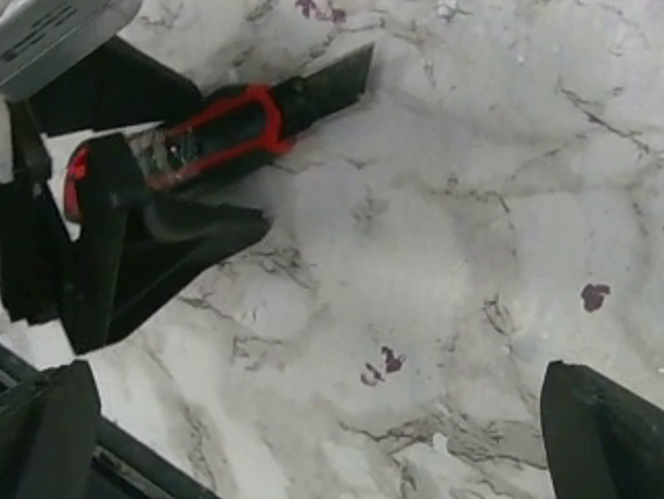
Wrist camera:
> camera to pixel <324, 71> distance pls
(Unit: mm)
285
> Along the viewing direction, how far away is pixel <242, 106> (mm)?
307
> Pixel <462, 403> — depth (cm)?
27.1
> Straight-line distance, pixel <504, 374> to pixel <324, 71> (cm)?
12.1
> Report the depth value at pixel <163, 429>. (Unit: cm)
37.2
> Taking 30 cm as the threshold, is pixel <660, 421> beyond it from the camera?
no
